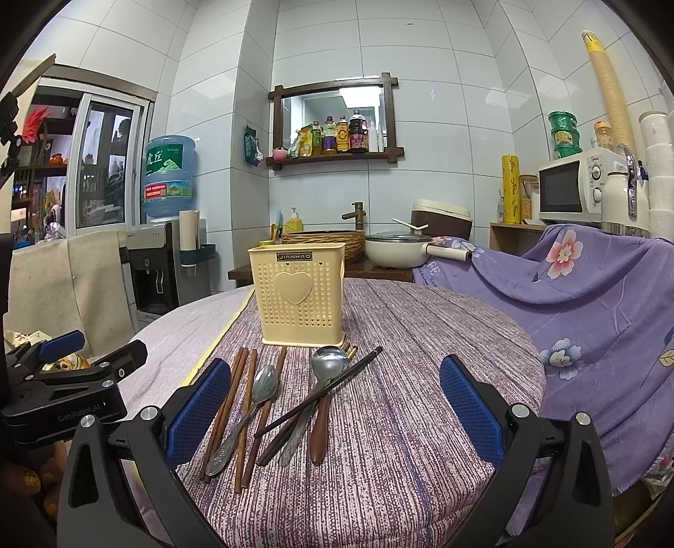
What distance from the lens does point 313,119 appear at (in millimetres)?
1303

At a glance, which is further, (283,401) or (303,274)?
(303,274)

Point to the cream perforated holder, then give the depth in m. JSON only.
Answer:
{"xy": [297, 295], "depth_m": 0.376}

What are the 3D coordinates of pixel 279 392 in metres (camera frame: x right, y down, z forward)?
(-0.068, 0.126, 0.279)

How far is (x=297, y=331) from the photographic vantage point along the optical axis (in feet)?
1.292

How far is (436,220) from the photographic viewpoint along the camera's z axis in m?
1.075

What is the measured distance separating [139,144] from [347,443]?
1.541 meters

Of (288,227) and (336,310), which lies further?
(288,227)

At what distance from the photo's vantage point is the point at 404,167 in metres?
1.271

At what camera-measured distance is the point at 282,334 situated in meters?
0.399

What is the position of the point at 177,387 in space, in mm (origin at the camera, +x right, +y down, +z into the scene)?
(-208, 134, 271)

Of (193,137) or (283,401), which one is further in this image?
(193,137)

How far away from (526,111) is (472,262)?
0.980 m

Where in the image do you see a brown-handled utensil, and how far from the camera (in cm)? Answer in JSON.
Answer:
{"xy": [321, 429], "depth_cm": 20.7}

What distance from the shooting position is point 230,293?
0.704 metres

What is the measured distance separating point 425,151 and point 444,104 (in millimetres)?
346

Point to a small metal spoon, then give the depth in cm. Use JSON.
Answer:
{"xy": [263, 386], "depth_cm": 26.9}

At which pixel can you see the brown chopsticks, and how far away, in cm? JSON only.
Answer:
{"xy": [247, 401], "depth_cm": 25.4}

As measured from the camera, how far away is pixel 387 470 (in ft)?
0.540

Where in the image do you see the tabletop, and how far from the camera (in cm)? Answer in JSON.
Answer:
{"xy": [421, 421], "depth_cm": 22.0}

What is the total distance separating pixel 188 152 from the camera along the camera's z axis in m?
0.948

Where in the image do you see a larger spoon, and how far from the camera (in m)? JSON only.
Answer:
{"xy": [326, 364], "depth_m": 0.301}

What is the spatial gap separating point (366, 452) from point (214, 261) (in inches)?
46.78
